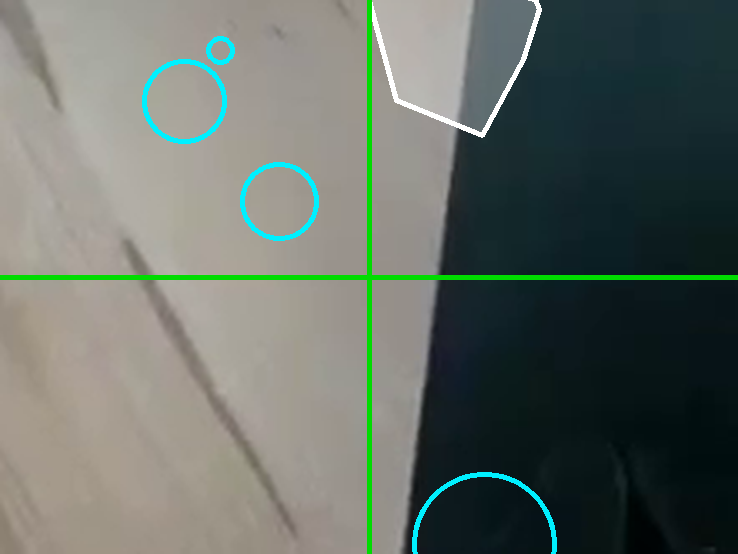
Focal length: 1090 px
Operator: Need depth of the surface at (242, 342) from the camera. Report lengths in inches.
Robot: The depth is 6.8 in.
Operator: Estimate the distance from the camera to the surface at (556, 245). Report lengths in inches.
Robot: That's 4.3 in.
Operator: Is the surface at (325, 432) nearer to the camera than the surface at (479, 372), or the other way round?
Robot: That's the surface at (479, 372).
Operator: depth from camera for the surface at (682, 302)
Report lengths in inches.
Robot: It's roughly 4.1 in from the lens.
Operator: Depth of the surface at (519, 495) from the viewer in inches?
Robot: The depth is 4.2 in.
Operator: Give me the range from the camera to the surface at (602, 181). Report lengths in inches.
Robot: 4.2 in.
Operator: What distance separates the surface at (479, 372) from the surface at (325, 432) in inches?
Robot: Straight line: 2.5 in.
